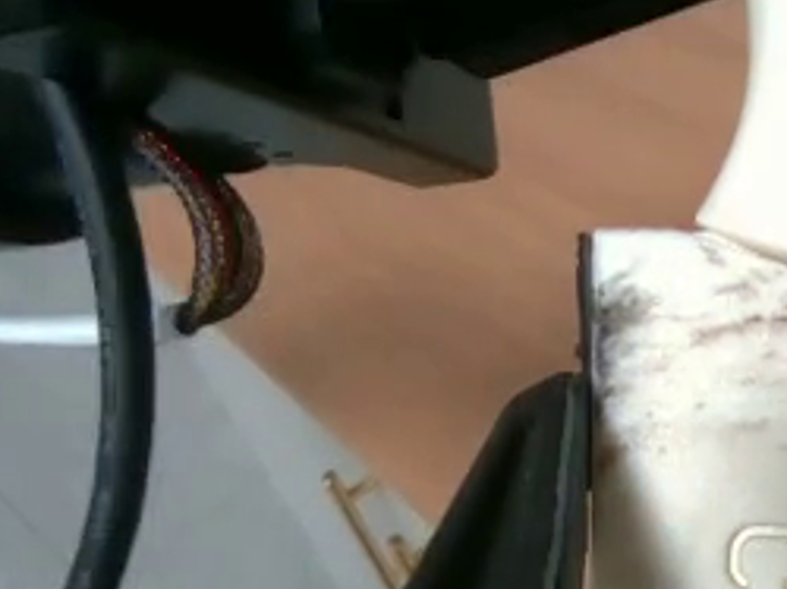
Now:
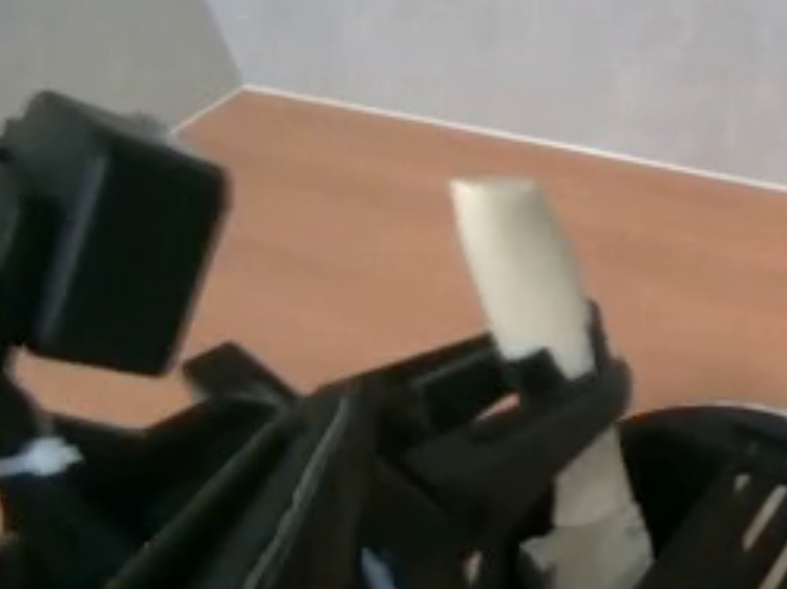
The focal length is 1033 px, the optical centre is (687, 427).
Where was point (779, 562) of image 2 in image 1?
out of view
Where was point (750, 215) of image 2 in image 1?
out of view
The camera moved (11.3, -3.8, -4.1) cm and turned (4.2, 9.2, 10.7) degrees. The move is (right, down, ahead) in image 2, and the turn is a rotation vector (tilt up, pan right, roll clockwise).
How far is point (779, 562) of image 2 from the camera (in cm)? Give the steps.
Match in image 1: out of view, so can't triangulate
Estimated depth: about 34.5 cm
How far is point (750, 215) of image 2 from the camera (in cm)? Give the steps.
Match in image 1: out of view, so can't triangulate
Estimated depth: about 85.6 cm
